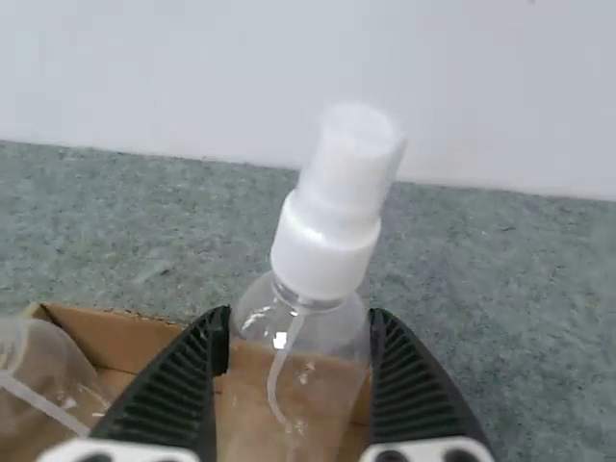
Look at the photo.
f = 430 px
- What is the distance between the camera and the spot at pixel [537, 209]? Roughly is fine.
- 29 cm
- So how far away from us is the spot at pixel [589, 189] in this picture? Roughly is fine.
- 29 cm
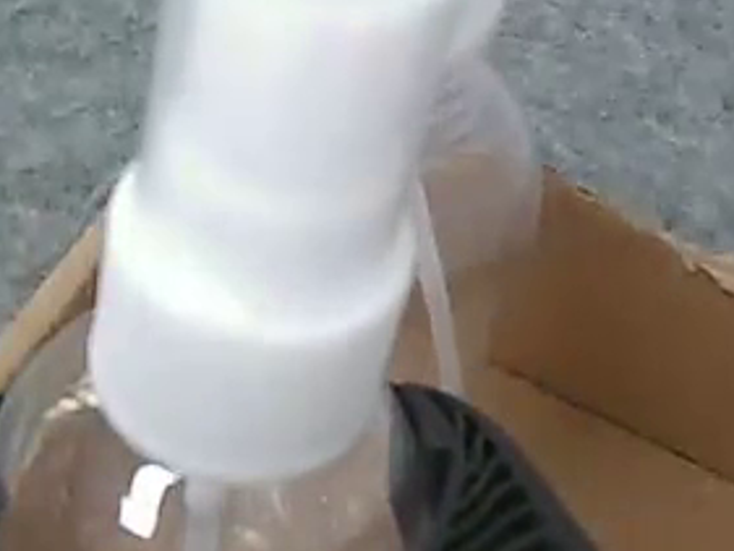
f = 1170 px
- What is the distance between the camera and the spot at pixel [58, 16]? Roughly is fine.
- 35 cm
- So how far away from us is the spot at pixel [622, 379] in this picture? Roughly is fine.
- 29 cm
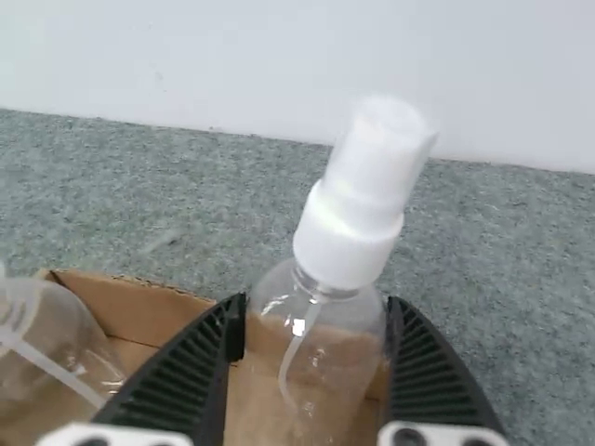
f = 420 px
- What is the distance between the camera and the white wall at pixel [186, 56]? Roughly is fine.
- 27 cm
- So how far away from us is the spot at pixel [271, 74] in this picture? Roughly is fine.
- 27 cm
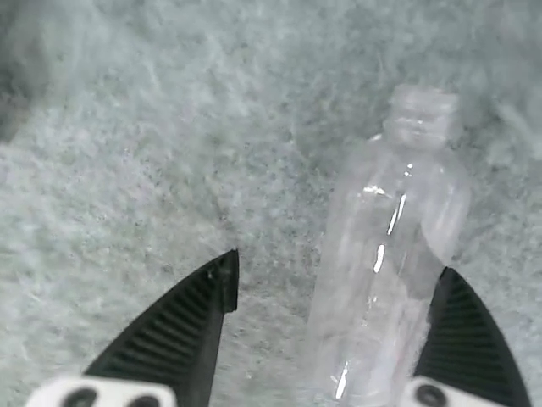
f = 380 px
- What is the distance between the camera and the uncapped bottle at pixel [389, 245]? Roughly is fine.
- 14 cm
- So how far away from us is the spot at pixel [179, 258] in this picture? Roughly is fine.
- 16 cm
